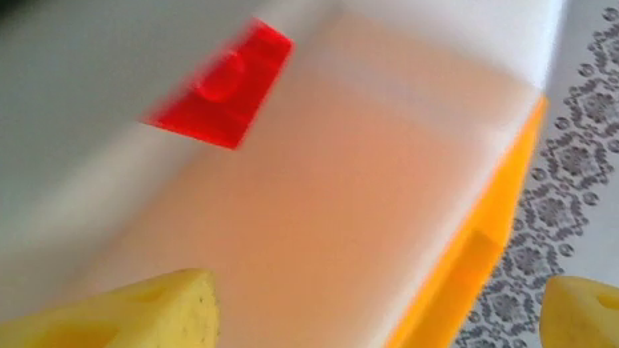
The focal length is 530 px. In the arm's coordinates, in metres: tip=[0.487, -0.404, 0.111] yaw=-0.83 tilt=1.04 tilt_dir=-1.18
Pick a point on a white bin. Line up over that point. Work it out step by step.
White bin: at (401, 183)
Spot straight below the gripper: (361, 286)
Gap right in the picture: about 0.043 m
Gap up in the picture: about -0.027 m (as if seen from straight overhead; perspective puts the point's pixel above the landing spot)
Picture right, in the arm's axes = (cos(yaw), sin(yaw)) = (cos(-0.83), sin(-0.83)) = (0.675, -0.738)
Picture up, in the arm's axes = (-sin(yaw), cos(yaw)) = (0.738, 0.675)
Move = gap right * picture right + gap up * picture up = 0.043 * (0.675, -0.738) + (-0.027) * (0.738, 0.675) = (0.009, -0.050) m
Goal = tip + move = (0.487, -0.404) + (0.009, -0.050) = (0.496, -0.454) m
Length of the move = sqrt(0.009^2 + (-0.050)^2) = 0.051 m
Lined up already (within 0.02 m)? 0.051 >= 0.02, so no
